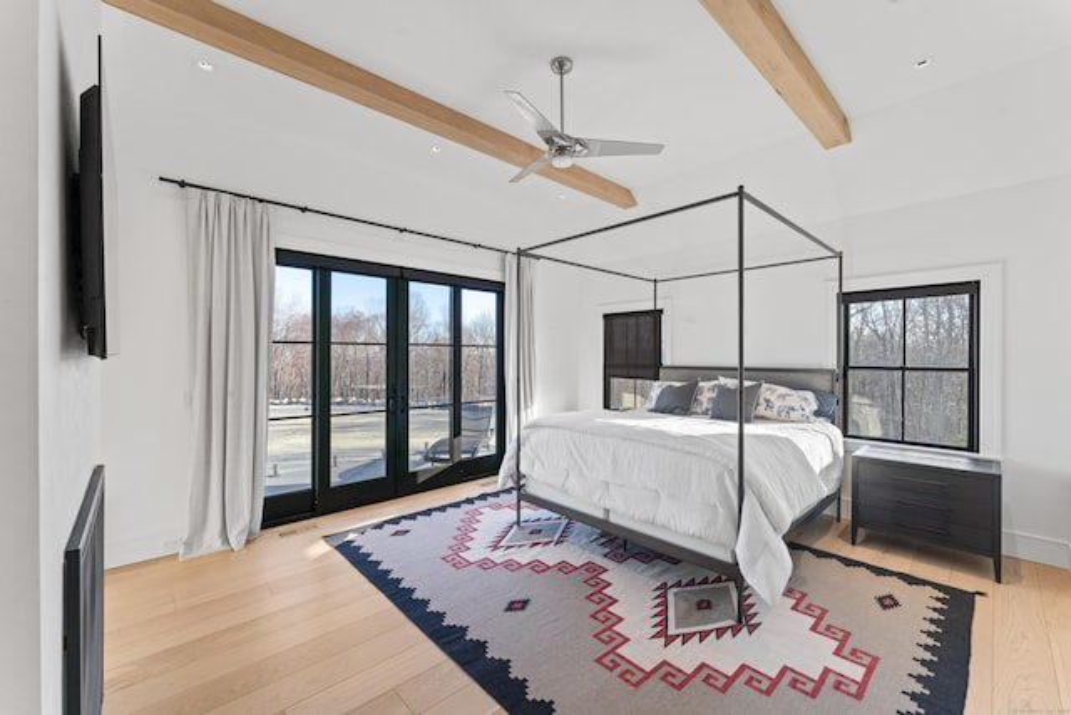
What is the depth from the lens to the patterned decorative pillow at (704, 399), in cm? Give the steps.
Opposite edges: (709, 380), (698, 415)
Real size across the view ≈ 33.5 cm
Size in pixels = √((709 − 698)² + (415 − 380)²) = 37 px
Focal length ≈ 470 px
Distance = focal length × real size ÷ size in pixels = 470 × 33.5 ÷ 37 = 425.5 cm
